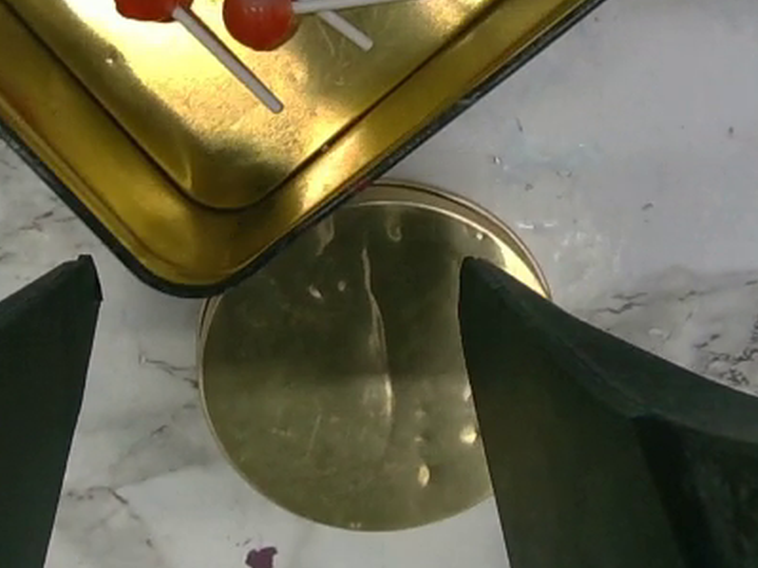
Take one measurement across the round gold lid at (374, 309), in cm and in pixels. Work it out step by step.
Real size ≈ 8.3 cm
Edge pixels: (312, 519), (411, 184)
Size in the image = √((411 − 312)² + (519 − 184)²) = 349 px
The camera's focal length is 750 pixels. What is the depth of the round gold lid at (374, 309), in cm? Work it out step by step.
Depth = focal length × real size / size in the image = 750 × 8.3 / 349 = 17.8 cm
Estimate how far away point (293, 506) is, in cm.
17.5
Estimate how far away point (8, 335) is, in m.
0.107
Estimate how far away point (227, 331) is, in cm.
16.4
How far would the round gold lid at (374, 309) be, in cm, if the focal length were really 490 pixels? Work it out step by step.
Depth = focal length × real size / size in the image = 490 × 8.3 / 349 = 11.7 cm
